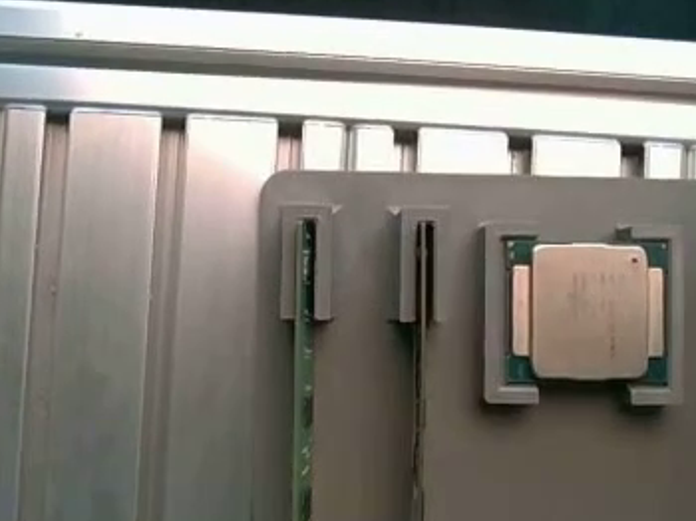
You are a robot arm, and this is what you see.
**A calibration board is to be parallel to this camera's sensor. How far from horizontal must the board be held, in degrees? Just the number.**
4

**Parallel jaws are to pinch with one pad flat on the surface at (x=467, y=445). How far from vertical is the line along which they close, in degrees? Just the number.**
0

